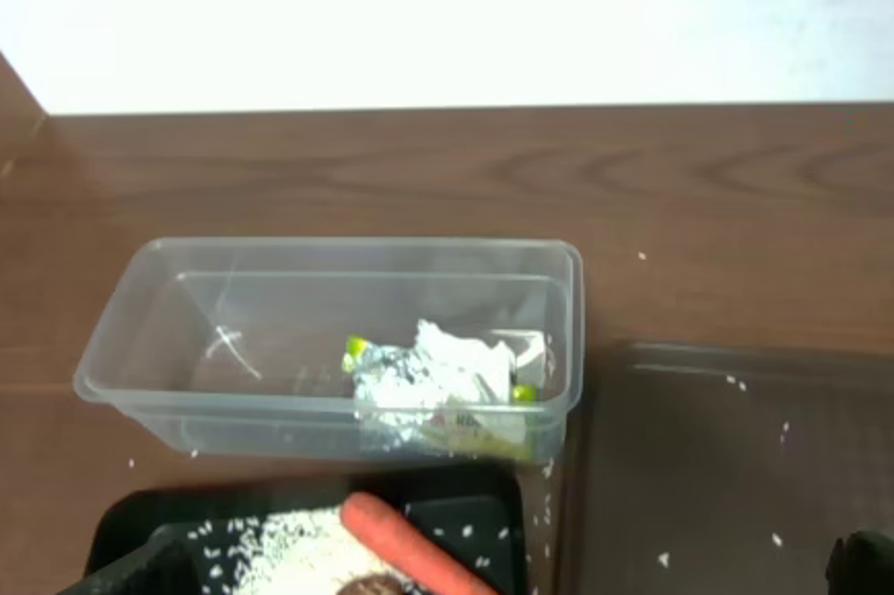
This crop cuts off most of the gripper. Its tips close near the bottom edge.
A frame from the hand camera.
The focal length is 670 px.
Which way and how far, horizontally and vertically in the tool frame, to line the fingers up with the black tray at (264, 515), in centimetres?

Left: 17.2 cm; down: 24.0 cm.

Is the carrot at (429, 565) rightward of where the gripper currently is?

Nope.

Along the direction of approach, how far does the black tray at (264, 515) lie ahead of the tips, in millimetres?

About 283 mm.

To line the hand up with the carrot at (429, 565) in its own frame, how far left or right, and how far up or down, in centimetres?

Left: 5.3 cm; down: 23.8 cm.

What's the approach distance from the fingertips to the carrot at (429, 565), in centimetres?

About 23.7 cm.

